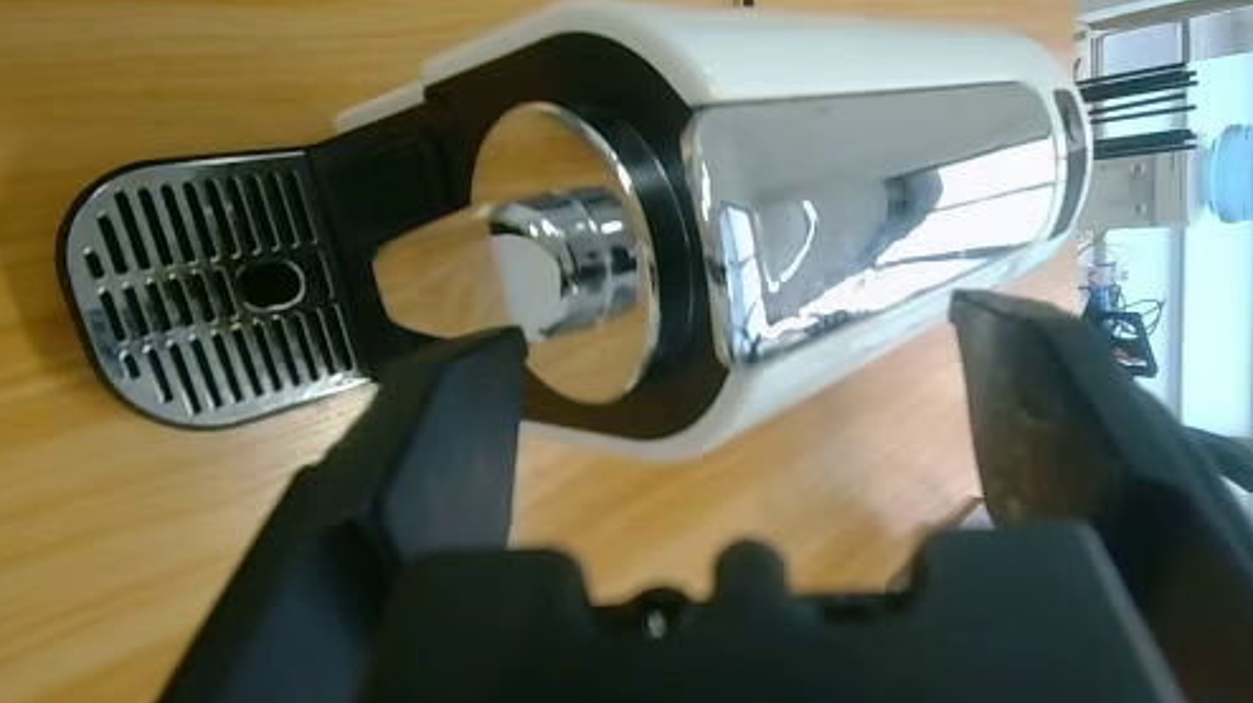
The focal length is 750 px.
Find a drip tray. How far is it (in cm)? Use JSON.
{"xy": [199, 260], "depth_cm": 23.4}
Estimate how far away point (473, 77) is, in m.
0.179
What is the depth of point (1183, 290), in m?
2.505
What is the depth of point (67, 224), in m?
0.211
